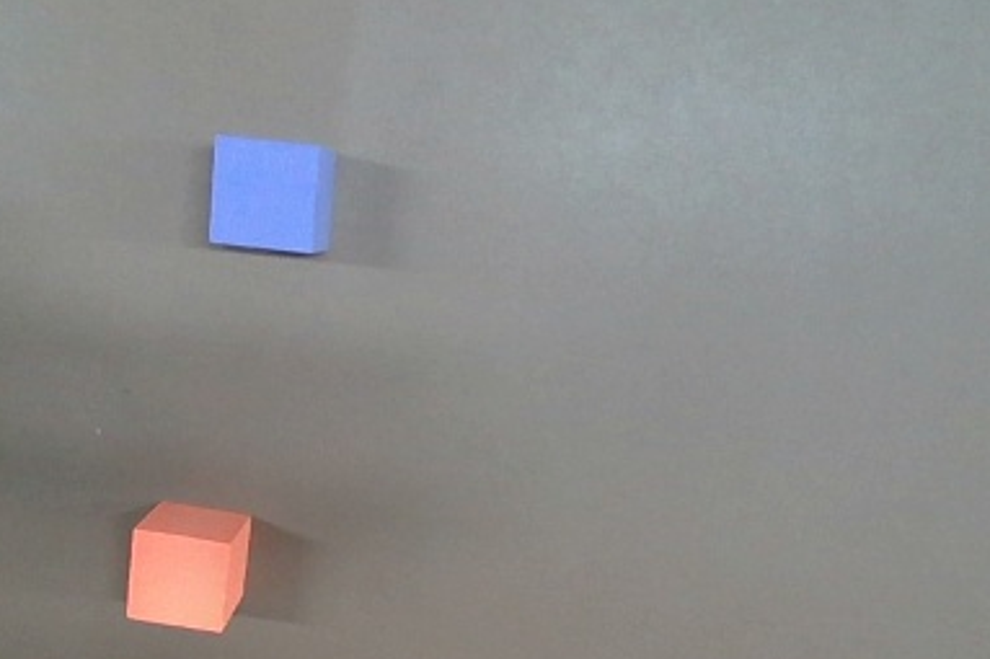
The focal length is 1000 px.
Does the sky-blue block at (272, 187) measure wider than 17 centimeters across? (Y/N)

N

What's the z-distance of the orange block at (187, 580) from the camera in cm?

62 centimeters.

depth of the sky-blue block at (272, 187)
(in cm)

The sky-blue block at (272, 187) sits about 56 centimeters away.

